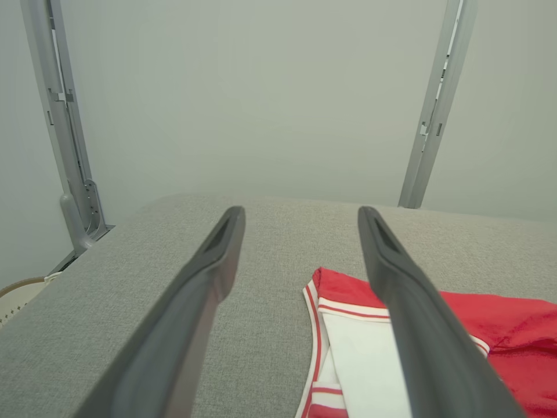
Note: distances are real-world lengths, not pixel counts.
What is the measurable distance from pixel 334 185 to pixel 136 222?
0.559m

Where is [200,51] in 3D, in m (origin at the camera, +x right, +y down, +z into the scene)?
(-0.199, -0.402, 0.715)

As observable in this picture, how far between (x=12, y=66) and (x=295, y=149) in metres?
0.668

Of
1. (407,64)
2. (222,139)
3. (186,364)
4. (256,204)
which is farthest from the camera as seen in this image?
(222,139)

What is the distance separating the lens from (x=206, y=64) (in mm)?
727

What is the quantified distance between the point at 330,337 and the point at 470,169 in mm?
780

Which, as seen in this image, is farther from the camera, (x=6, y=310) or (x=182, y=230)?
(x=6, y=310)

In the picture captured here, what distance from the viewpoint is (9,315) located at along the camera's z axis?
58.6 cm

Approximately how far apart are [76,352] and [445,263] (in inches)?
16.92

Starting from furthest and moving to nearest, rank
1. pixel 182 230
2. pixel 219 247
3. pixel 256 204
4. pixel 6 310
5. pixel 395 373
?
pixel 6 310, pixel 256 204, pixel 182 230, pixel 395 373, pixel 219 247

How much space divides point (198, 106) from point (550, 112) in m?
0.961

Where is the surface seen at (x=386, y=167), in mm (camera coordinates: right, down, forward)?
(317, -122, 816)

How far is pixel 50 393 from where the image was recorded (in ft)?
0.743

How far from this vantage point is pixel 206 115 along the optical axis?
0.791m

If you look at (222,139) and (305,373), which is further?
(222,139)

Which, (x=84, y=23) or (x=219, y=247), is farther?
(x=84, y=23)

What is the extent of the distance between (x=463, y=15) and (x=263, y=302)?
788 millimetres

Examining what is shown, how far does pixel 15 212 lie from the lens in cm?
62.9

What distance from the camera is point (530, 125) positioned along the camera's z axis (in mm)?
721

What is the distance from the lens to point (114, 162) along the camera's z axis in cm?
87.6

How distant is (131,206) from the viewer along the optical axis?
94.1 centimetres

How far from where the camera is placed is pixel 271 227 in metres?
0.440

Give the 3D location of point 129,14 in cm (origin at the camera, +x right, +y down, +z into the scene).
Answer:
(-36.8, -48.1, 68.5)
